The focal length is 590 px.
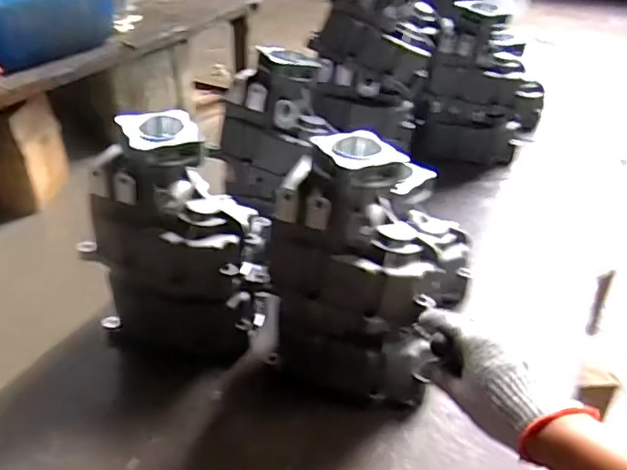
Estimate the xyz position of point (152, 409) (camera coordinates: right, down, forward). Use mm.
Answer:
(-215, 233, 781)

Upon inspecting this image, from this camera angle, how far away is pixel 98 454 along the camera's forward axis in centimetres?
72.8

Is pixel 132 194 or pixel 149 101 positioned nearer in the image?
pixel 132 194

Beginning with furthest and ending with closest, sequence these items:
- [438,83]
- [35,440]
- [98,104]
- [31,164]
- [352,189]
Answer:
[98,104] → [31,164] → [438,83] → [35,440] → [352,189]

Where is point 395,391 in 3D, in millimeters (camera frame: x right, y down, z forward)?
(108, 206, 772)

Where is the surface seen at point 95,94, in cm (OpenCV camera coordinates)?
(-81.5, -52.6, 218.5)

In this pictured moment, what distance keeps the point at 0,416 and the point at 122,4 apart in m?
1.803

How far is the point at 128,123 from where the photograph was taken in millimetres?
762

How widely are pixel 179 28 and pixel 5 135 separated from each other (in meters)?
0.788

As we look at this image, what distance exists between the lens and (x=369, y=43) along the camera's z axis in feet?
3.562

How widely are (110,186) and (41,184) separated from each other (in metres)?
1.254

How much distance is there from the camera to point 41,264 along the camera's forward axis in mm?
1798

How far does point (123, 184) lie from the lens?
76.5 centimetres

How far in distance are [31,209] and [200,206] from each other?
131.8cm

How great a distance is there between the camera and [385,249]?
70.7 centimetres

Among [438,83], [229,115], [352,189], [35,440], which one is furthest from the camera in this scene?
[438,83]

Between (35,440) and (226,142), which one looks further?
(226,142)

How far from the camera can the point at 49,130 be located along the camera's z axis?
1841 mm

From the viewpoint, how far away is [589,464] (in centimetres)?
37.0

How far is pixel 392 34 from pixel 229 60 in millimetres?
1534

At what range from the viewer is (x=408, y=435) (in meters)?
0.744

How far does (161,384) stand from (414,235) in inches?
15.89

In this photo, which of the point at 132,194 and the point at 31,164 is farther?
the point at 31,164
